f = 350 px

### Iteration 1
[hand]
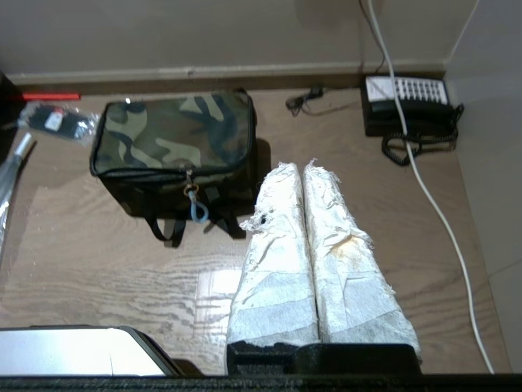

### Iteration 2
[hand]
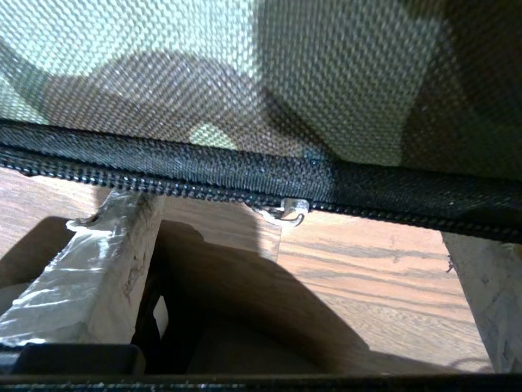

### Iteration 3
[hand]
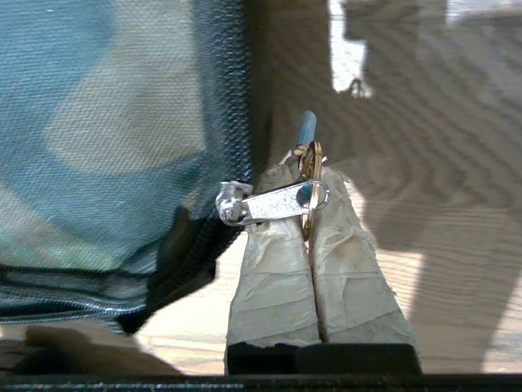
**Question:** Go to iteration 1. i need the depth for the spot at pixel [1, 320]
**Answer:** Around 74.4 cm.

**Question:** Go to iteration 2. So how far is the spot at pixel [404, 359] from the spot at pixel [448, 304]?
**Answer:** About 11.3 cm.

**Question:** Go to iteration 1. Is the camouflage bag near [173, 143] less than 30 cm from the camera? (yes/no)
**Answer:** no

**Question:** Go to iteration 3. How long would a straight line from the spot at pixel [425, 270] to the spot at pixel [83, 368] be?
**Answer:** Just about 42.0 cm.

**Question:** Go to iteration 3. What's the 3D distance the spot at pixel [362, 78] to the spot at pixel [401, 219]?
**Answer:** Just about 12.6 cm.

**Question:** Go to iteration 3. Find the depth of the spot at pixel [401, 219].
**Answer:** Roughly 30.4 cm.

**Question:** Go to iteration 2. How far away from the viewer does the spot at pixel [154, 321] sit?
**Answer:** That's 33.1 cm.

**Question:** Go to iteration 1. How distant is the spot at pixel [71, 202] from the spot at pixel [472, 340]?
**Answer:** 92.3 cm or so.

